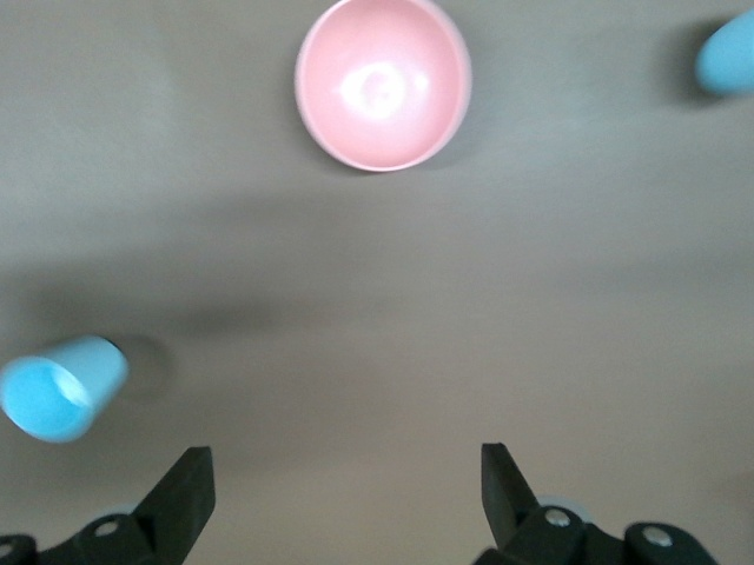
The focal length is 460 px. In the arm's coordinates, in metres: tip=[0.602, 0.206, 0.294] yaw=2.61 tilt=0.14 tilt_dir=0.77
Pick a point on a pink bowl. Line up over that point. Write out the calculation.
Pink bowl: at (383, 67)
Where the gripper would land: (377, 268)
Error right in the image ≈ 0.009 m
Error up in the image ≈ 0.184 m
Image right, in the arm's axes = (cos(yaw), sin(yaw)) = (cos(2.61), sin(2.61)) = (-0.862, 0.507)
Image up, in the arm's axes = (-sin(yaw), cos(yaw)) = (-0.507, -0.862)
Move = error right × image right + error up × image up = 0.009 × (-0.862, 0.507) + 0.184 × (-0.507, -0.862) = (-0.101, -0.154) m
Goal = tip + move = (0.602, 0.206) + (-0.101, -0.154) = (0.501, 0.052) m
Length of the move = √((-0.101)² + (-0.154)²) = 0.184 m
Lined up to begin with (within 0.02 m)? 0.184 ≥ 0.02, so no
